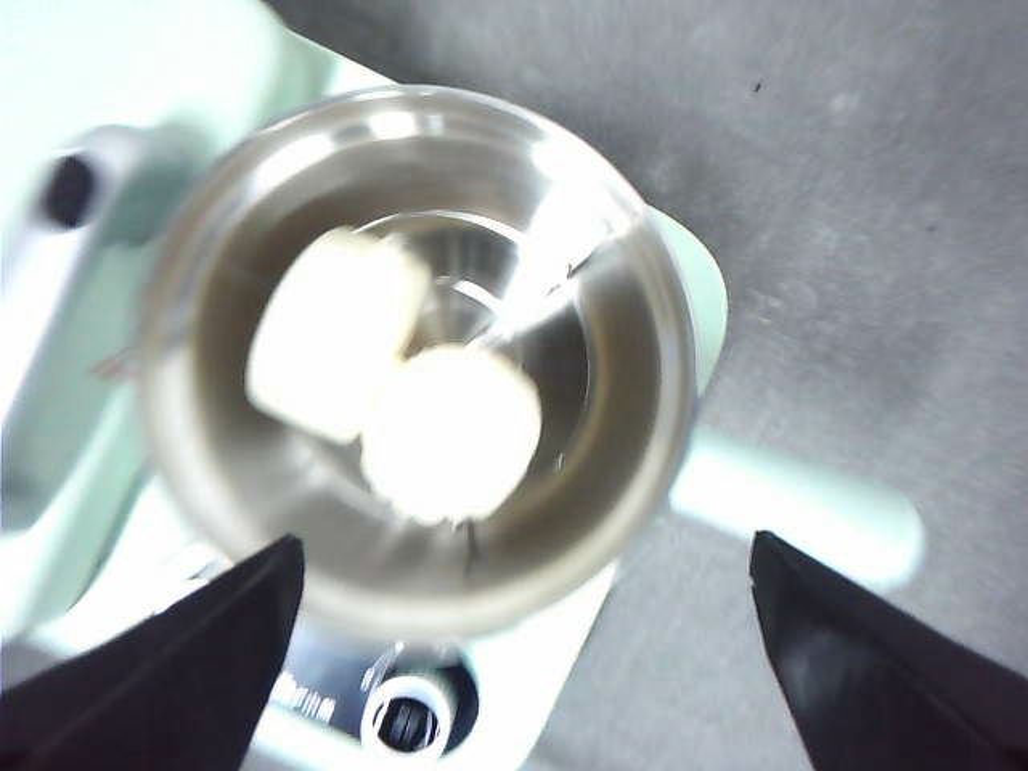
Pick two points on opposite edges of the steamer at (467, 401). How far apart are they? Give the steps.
Real size ≈ 14.2 cm
Edges: (209, 176), (626, 540)
Apparent size = √((626 - 209)² + (540 - 176)²) = 554 px
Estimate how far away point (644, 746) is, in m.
0.340
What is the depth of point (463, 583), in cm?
20.3
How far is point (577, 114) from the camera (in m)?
0.329
